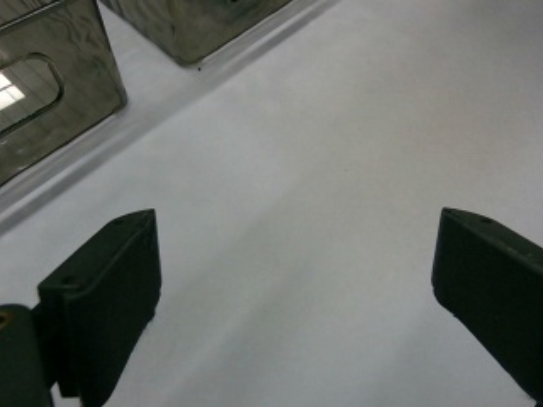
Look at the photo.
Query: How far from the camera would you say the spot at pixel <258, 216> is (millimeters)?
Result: approx. 202 mm
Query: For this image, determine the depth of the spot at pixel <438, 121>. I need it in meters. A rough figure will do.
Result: approx. 0.24 m
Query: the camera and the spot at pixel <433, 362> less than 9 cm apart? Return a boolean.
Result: false
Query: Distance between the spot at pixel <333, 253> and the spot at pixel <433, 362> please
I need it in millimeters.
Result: approx. 70 mm
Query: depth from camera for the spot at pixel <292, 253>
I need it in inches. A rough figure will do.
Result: approx. 8 in
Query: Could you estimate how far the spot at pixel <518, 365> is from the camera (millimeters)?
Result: approx. 73 mm
